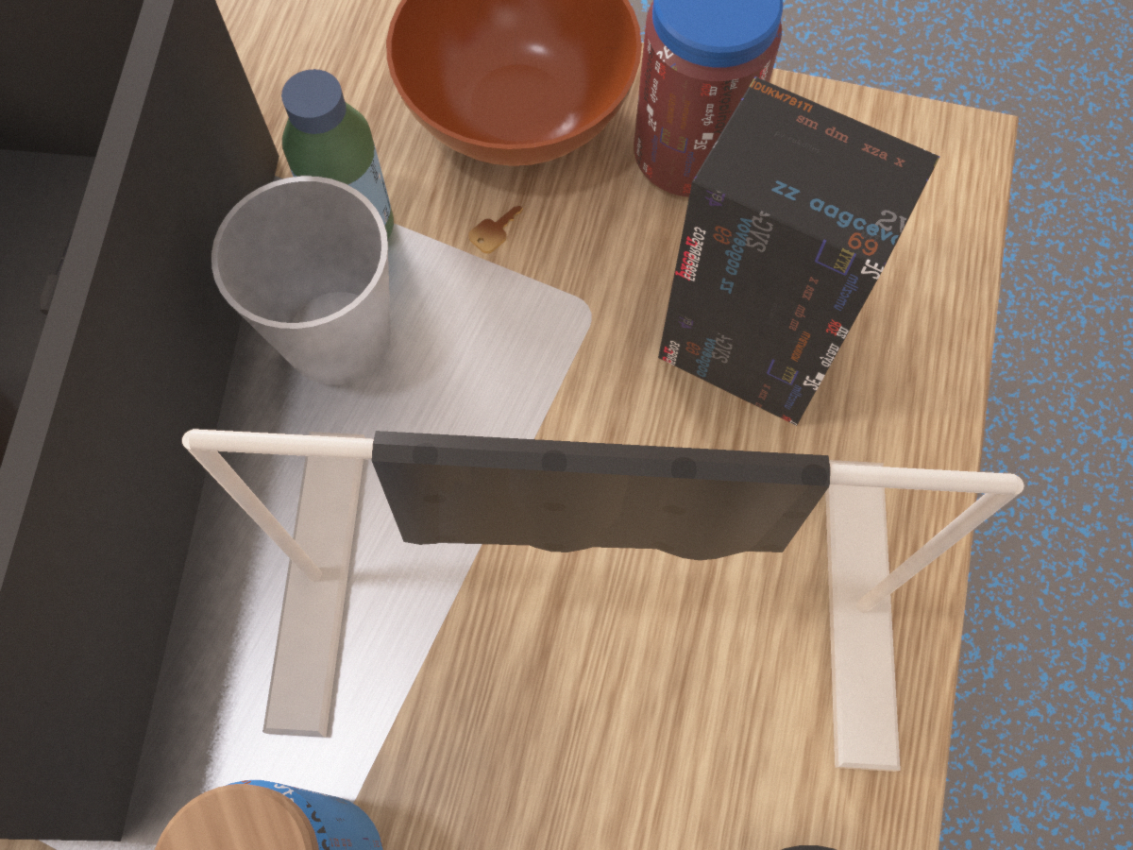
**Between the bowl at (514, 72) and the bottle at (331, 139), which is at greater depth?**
the bowl

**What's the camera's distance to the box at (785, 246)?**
46 cm

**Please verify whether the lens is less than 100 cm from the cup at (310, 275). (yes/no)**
yes

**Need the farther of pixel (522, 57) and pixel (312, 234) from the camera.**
pixel (522, 57)

